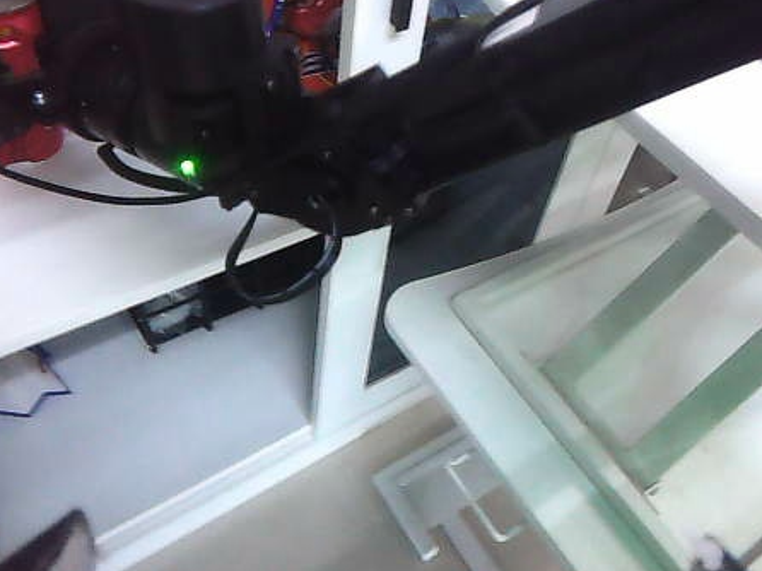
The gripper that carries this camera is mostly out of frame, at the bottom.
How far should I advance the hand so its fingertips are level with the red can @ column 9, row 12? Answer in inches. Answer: Approx. 13.4 in
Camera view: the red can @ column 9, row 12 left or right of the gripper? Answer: Left
